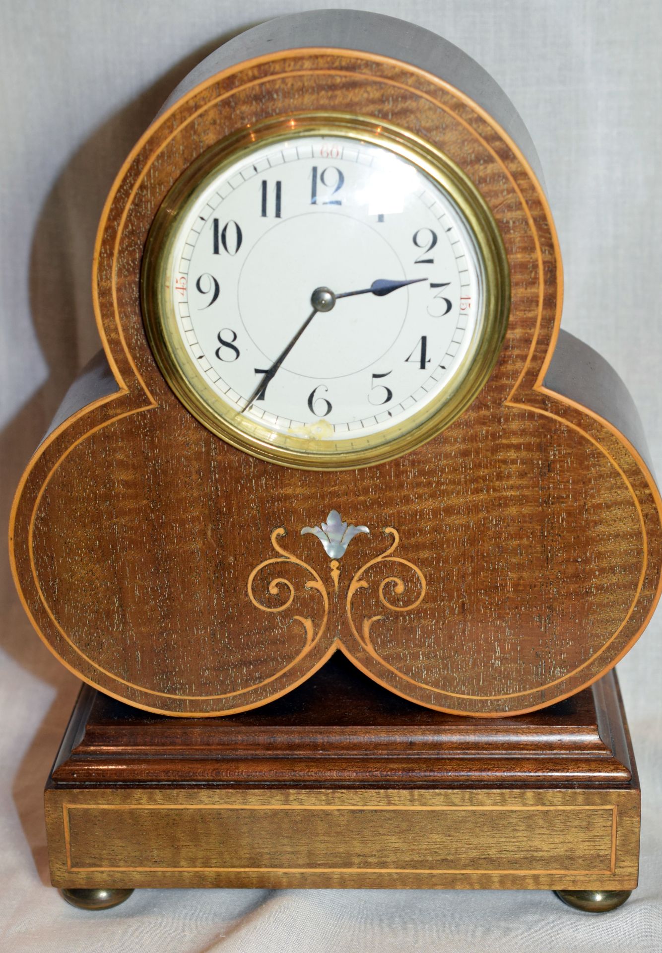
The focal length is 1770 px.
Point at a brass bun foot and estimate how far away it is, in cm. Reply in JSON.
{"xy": [593, 899], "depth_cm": 52.1}
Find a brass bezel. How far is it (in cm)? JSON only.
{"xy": [312, 447], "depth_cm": 48.4}
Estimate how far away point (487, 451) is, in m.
0.485
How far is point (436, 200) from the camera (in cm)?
45.6
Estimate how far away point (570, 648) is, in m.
0.503
